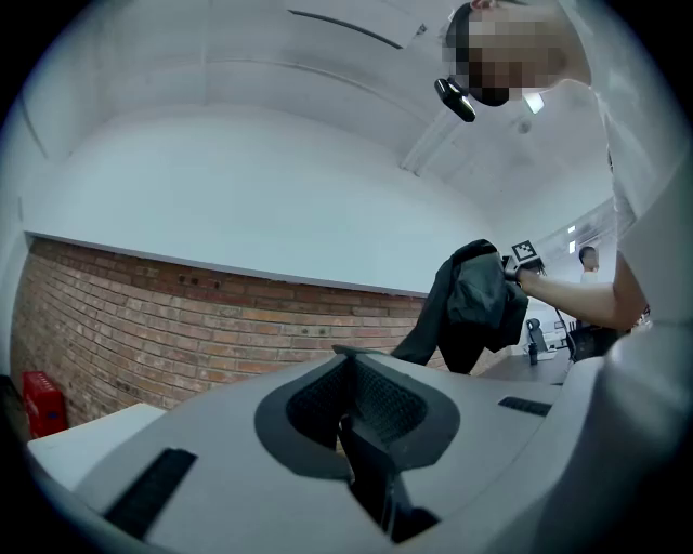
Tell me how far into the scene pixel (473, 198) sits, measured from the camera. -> It's roughly 212.7 cm from the lens.
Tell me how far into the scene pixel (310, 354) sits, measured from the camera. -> It's roughly 72.2 cm from the lens.
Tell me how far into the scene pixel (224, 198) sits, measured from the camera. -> It's roughly 68.9 cm from the lens.
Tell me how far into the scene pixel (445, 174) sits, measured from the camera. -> It's roughly 180.1 cm from the lens.
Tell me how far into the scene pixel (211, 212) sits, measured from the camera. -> It's roughly 64.1 cm from the lens.
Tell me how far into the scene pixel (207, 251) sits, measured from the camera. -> It's roughly 58.5 cm from the lens.
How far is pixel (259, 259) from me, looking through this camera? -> Close to 67.0 cm.
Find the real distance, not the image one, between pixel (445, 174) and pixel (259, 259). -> It's about 242.6 cm.
